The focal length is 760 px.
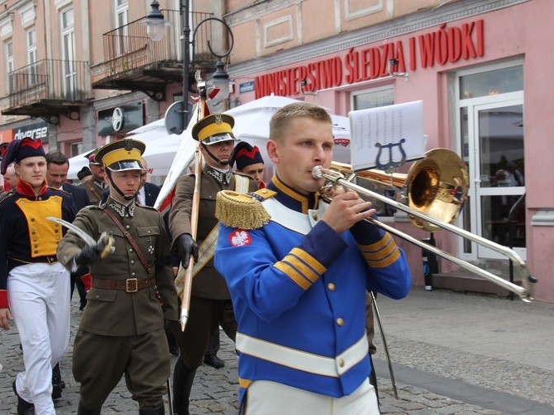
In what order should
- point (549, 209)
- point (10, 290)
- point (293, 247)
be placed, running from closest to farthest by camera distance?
1. point (293, 247)
2. point (10, 290)
3. point (549, 209)

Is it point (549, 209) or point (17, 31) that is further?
point (17, 31)

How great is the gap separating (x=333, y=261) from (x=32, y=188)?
3482 millimetres

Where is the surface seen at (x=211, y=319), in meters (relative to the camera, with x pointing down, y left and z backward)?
(0.75, 0.44, -5.07)

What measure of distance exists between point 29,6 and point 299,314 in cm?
2612

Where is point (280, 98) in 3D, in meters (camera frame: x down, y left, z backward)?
(-1.59, -0.05, -11.11)

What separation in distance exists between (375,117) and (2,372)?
542 centimetres

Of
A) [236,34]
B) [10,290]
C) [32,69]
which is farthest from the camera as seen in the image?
[32,69]

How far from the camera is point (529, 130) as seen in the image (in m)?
9.56

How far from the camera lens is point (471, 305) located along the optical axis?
9.31 meters

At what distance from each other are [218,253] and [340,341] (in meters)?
0.53

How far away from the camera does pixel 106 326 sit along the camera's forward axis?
4.28 meters

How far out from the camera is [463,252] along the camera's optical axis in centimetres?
1101

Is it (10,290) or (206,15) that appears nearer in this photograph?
(10,290)

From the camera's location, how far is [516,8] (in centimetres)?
963

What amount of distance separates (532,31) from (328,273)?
7815 millimetres

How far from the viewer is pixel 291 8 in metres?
13.9

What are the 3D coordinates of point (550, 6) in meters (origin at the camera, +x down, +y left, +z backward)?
(-2.44, -3.32, -9.19)

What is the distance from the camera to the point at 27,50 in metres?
26.9

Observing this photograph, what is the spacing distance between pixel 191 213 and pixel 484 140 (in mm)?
6747

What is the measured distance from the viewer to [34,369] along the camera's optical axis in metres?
4.93

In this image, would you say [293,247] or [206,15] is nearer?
[293,247]

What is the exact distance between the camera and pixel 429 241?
10575 mm
